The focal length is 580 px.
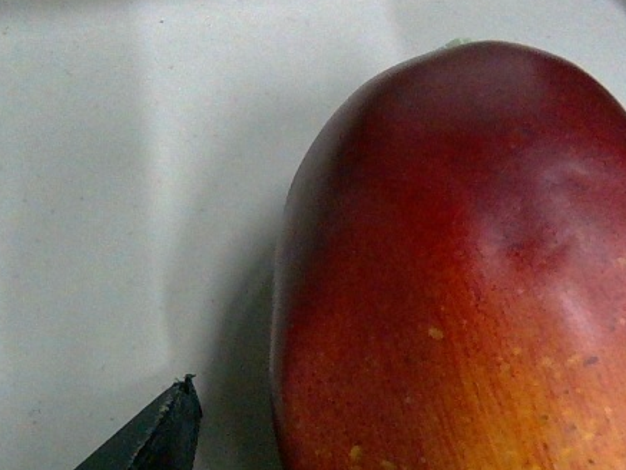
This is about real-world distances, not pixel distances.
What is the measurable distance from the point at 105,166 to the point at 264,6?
0.159 ft

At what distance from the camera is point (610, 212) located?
0.060 meters

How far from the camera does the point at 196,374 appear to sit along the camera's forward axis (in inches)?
4.15

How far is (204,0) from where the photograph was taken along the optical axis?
129 millimetres

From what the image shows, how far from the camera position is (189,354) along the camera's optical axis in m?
0.107

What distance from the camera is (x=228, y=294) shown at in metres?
0.110

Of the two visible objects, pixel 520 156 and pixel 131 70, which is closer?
pixel 520 156

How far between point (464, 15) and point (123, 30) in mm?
74

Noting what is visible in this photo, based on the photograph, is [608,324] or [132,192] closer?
[608,324]

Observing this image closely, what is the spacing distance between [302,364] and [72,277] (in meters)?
0.061

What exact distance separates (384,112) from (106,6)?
0.084 metres

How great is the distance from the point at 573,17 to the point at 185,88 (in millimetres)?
86

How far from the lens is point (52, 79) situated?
126mm

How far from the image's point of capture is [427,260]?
0.204ft

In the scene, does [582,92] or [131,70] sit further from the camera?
[131,70]

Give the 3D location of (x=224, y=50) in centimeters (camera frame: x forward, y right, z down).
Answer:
(12.7, -1.9, -3.9)

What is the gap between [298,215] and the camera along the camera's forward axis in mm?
81

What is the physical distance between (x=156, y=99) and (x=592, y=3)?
97 mm

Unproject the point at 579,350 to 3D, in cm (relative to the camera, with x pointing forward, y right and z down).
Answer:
(5.8, 2.8, 1.2)

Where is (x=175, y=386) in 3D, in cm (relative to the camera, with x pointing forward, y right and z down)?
(9.8, -2.3, 2.5)

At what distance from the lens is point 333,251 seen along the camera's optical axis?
0.071m
